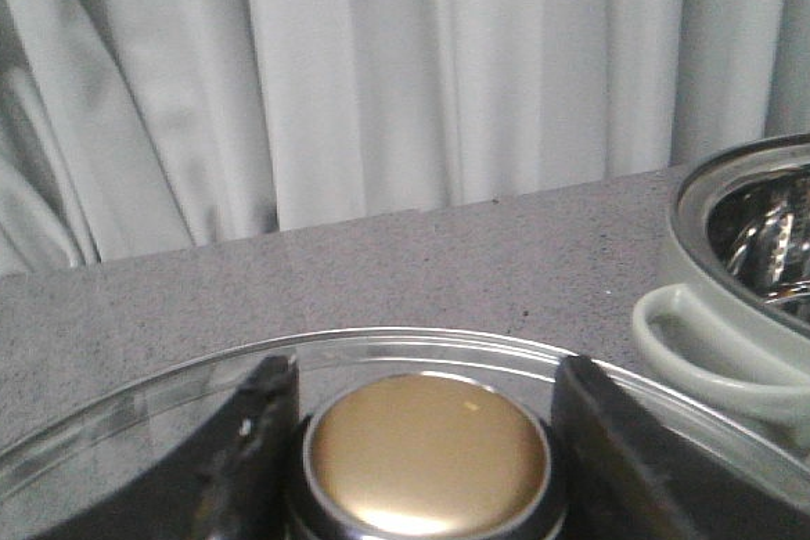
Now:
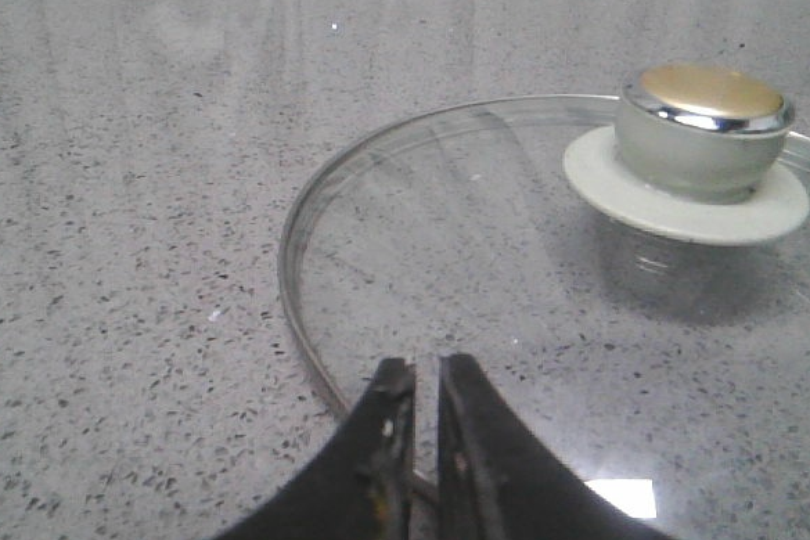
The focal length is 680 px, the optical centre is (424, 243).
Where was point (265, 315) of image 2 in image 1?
out of view
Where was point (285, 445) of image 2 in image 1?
out of view
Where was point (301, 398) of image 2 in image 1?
out of view
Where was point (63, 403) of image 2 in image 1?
out of view
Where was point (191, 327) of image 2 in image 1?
out of view
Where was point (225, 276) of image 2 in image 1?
out of view
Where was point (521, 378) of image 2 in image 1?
out of view
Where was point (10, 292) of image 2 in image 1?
out of view
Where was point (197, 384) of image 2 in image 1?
out of view
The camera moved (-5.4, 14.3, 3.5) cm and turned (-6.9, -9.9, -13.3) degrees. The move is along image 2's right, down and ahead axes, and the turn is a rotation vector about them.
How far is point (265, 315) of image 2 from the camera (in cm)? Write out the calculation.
Match in image 1: out of view, so can't triangulate
Depth ≈ 20.1 cm
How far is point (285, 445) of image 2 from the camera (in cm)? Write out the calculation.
Match in image 1: out of view, so can't triangulate
Depth ≈ 16.2 cm
